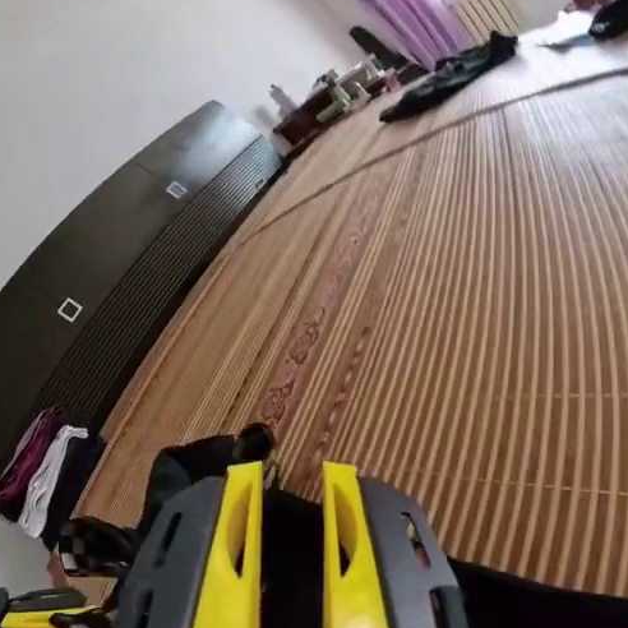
Question: Say the depth of the point at (147, 250). Measure in metres.
Answer: 1.53

Question: Say the depth of the point at (203, 350). Measure in metres.
Answer: 0.77

Question: Say the depth of the point at (107, 194). Measure in metres.
Answer: 1.49

Question: Say the depth of the point at (513, 230). Measure in metres.
Answer: 0.38

Question: Say the depth of the point at (97, 425). Measure in metres.
Answer: 1.23

Question: Say the depth of the point at (285, 160). Measure in metres.
Answer: 2.19

Question: Give me the direct distance from the point at (203, 350) to the point at (285, 160). Measure in metres.
Answer: 1.75

Question: I'm checking: the point at (480, 466) further than 0.3 m from the camera? Reply YES or NO.
Answer: NO

